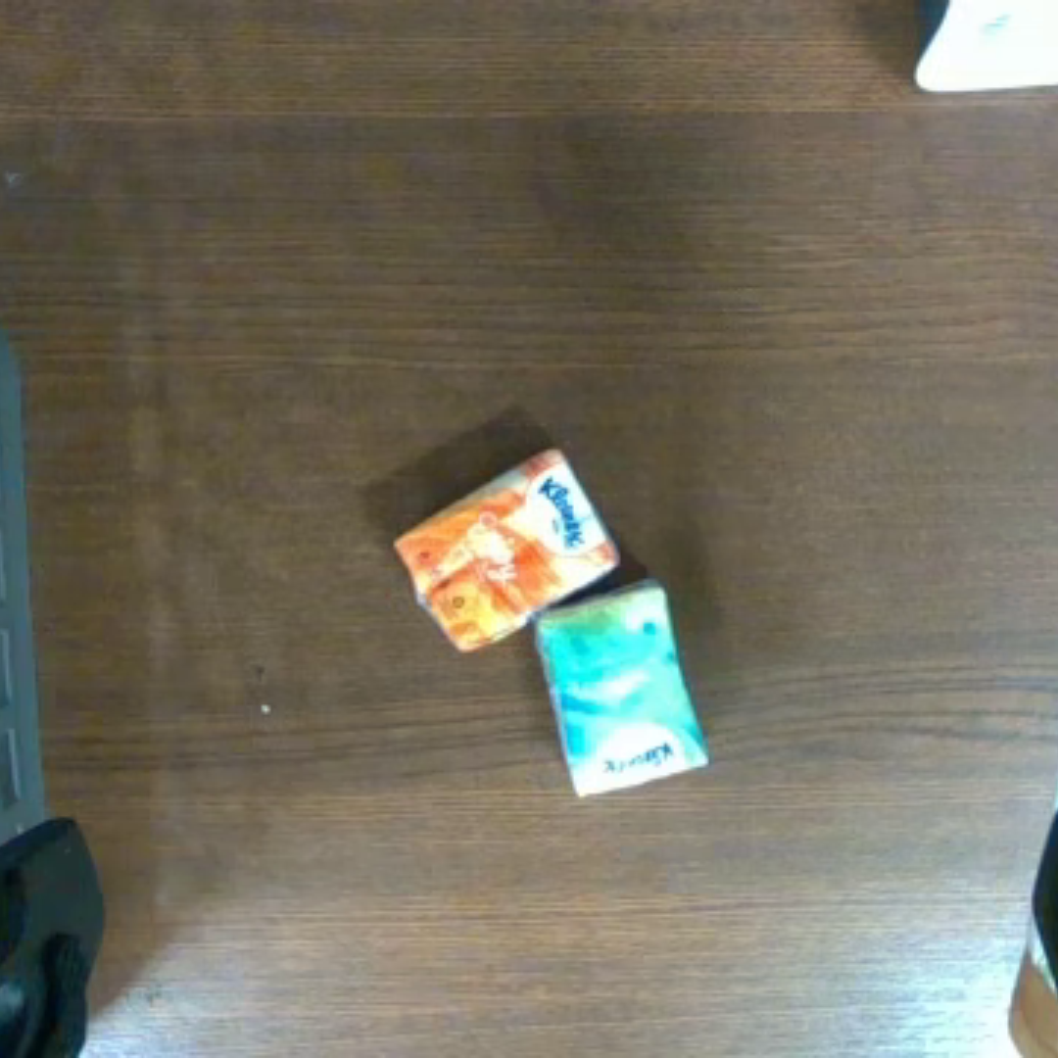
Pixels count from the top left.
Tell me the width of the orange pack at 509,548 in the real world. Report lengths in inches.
2.0
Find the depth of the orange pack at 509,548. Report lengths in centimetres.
37.5
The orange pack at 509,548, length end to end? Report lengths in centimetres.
7.5
